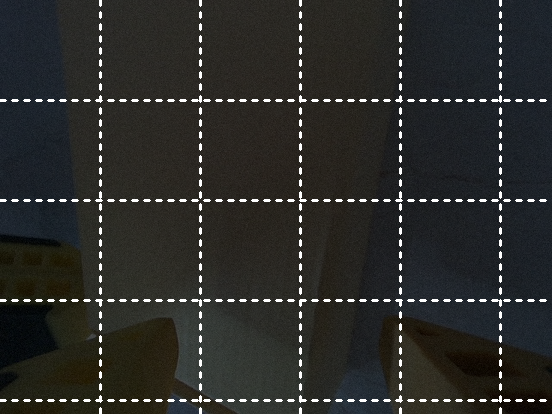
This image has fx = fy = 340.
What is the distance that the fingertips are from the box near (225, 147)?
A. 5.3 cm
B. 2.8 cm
A.

